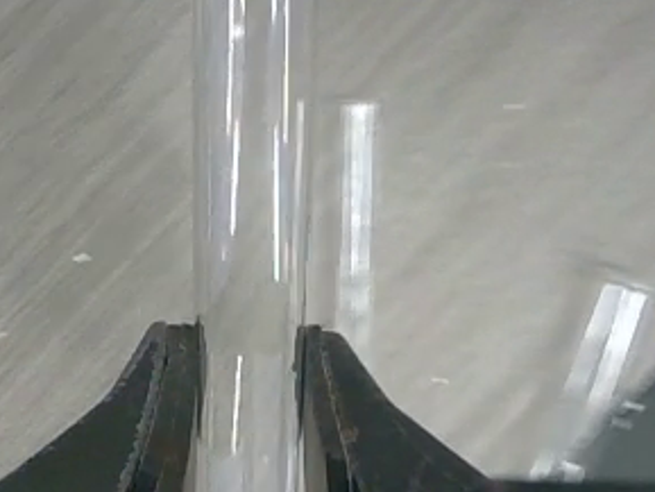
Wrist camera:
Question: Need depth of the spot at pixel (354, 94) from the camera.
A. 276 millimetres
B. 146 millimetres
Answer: A

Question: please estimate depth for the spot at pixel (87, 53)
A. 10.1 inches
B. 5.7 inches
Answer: A

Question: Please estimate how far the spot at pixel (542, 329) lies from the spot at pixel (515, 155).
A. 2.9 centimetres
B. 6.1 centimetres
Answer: B

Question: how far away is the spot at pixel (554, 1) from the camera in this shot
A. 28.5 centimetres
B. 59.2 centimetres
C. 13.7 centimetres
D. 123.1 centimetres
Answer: A

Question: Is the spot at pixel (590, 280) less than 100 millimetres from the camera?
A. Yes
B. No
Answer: B

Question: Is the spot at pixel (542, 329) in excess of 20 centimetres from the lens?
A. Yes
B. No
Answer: A

